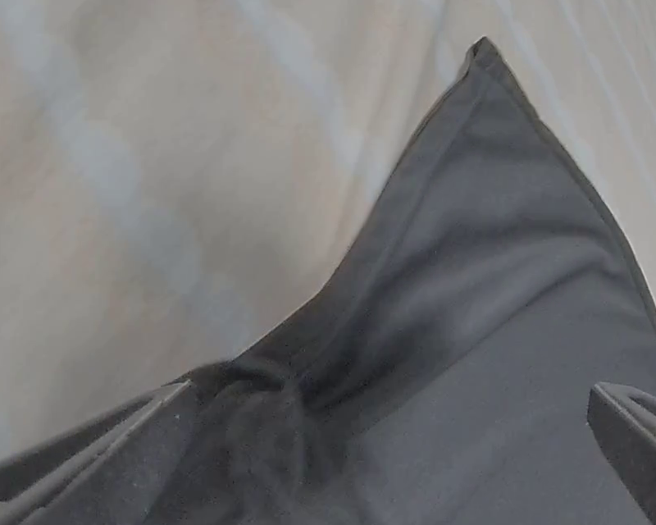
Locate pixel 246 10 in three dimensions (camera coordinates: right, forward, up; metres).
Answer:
(-0.032, 0.137, 0.090)

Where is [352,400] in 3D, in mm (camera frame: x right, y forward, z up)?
(8, 151, -49)

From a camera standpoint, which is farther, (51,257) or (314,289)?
(314,289)

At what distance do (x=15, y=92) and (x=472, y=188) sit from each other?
0.176m

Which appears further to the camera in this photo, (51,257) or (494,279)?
(494,279)

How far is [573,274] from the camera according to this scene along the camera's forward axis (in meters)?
0.220

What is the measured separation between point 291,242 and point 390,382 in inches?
2.53

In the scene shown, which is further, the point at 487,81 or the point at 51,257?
the point at 487,81

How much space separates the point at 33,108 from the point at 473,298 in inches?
6.94

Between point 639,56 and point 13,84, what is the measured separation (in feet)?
1.502

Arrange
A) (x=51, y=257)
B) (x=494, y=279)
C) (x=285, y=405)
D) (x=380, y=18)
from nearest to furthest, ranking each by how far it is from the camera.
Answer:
1. (x=51, y=257)
2. (x=285, y=405)
3. (x=380, y=18)
4. (x=494, y=279)

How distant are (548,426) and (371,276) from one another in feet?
0.468

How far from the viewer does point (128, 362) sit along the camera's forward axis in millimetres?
123

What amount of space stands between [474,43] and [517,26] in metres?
0.048

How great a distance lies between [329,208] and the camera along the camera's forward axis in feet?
0.506

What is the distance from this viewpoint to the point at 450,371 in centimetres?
17.5

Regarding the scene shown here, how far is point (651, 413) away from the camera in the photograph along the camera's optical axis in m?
0.072

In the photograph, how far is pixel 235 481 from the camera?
0.132 m

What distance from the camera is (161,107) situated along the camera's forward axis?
0.414 feet

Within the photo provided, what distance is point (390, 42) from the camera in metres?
0.167

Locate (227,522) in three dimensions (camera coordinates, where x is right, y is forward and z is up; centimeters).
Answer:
(-3.4, 13.1, -8.5)

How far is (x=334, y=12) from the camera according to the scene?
0.505 ft

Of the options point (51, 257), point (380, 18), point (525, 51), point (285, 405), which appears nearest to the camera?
point (51, 257)
